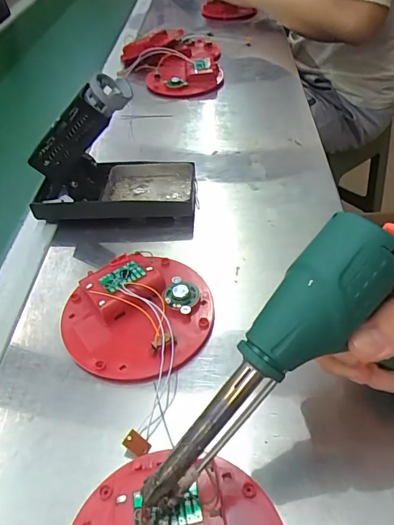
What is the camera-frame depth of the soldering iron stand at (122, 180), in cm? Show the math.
Edge pixels: (27, 162), (192, 162)
True span across the view: about 16.8 cm
Span in pixels = 192 - 27 = 165 px
Focal length: about 420 px
Depth = focal length * true span / span in pixels = 420 * 16.8 / 165 = 42.8 cm
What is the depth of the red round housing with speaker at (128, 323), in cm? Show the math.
Edge pixels: (61, 317), (214, 317)
True span across the view: about 12.4 cm
Span in pixels = 214 - 61 = 153 px
Depth = focal length * true span / span in pixels = 420 * 12.4 / 153 = 34.0 cm
